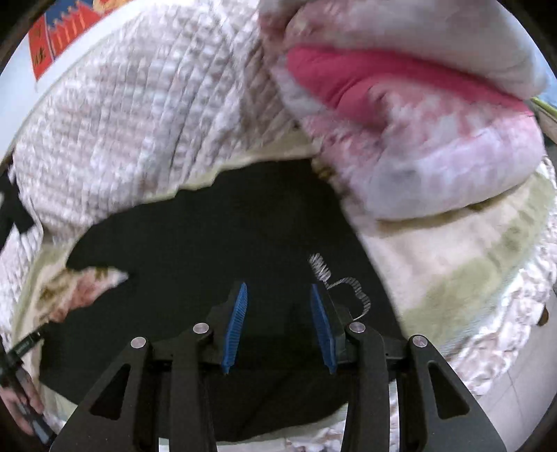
Question: Along the viewing direction, how far away is point [122, 253]?
Answer: 0.307 m.

Question: Find the distance between point [149, 208] and the camera.
Answer: 0.352 m.

Question: Is point [162, 164] less than 0.19 m out from the lens?
Answer: No.

Question: How much more distant than point [216, 255] is point [134, 249]?
Answer: 0.061 m.

Question: Give me the depth of point [255, 259].
Answer: 0.217 m.

